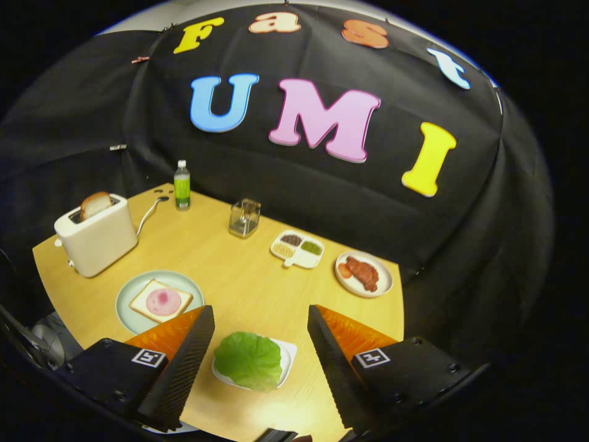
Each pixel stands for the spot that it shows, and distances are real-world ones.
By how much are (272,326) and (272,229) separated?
427mm

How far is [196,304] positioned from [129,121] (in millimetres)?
1191

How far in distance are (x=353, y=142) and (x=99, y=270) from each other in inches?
33.90

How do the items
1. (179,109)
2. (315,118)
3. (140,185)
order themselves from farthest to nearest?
(140,185), (179,109), (315,118)

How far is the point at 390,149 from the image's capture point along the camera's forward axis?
57.3 centimetres

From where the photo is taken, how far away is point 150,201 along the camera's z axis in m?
0.729

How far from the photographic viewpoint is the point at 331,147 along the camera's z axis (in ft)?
2.059

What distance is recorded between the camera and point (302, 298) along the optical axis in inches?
18.17

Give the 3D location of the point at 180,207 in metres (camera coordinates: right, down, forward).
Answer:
(-0.446, -0.064, 0.699)

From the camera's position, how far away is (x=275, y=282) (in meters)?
0.496

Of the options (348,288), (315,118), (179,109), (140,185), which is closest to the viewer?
(348,288)

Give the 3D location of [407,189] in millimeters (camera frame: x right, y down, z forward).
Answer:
(399, -126, 619)

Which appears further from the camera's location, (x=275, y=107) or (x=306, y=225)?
(x=306, y=225)

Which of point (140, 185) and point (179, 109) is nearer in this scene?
point (179, 109)

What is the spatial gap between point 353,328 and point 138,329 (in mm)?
393

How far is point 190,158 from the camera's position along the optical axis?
809 millimetres

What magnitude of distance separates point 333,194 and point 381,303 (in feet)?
1.455

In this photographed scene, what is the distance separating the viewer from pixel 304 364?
0.949ft

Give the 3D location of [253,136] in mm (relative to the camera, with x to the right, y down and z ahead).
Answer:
(-142, -365, 683)

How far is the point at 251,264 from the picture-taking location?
0.539 meters

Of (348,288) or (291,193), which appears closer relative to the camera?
(348,288)

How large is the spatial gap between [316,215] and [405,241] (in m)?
0.379

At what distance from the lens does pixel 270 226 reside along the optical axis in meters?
0.749
